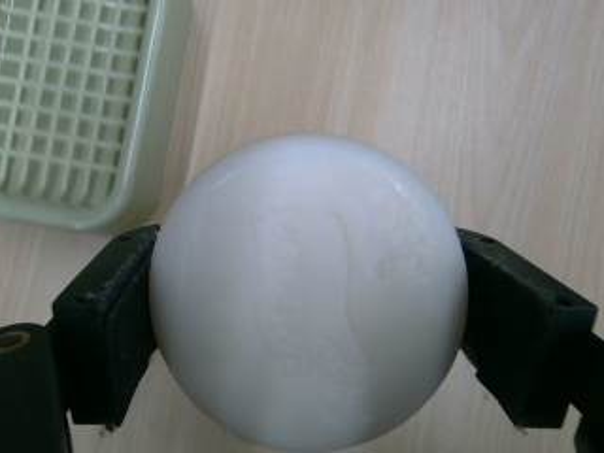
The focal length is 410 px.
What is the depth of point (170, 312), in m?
0.078
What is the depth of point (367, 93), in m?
0.186
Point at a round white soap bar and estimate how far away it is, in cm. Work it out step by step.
Pixel: (310, 272)
Edge pixels: (151, 292), (467, 292)
Span in pixels = 467 - 151 = 316 px
True span ≈ 6.1 cm
Distance = focal length * true span / span in pixels = 410 * 6.1 / 316 = 7.9 cm
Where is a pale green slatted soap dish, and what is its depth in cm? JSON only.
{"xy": [53, 70], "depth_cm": 16.9}
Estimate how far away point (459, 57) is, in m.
0.186
